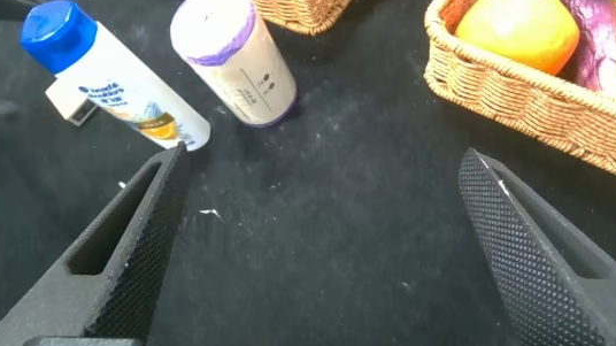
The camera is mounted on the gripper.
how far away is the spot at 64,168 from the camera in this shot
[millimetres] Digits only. 401
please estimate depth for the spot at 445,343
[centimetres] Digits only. 24.7
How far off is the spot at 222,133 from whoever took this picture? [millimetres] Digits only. 358
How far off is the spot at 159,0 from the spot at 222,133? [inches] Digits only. 8.9
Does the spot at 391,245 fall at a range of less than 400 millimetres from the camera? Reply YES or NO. YES
